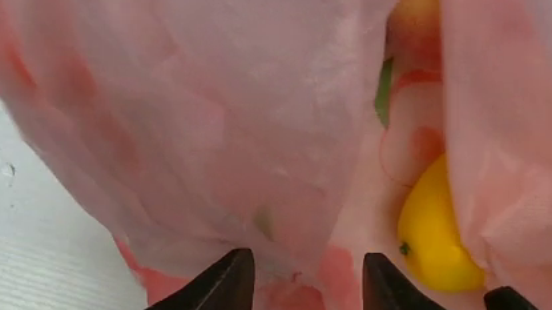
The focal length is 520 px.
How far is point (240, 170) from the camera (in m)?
0.180
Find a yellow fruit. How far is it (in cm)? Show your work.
Location: (438, 232)
Endpoints: (416, 182), (453, 293)
Span in pixels = sqrt((453 - 416)**2 + (293 - 182)**2) = 117 px
True span ~ 5.1 cm
Distance = focal length * true span / span in pixels = 520 * 5.1 / 117 = 22.7 cm
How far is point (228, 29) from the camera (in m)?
0.177
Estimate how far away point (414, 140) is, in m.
0.254
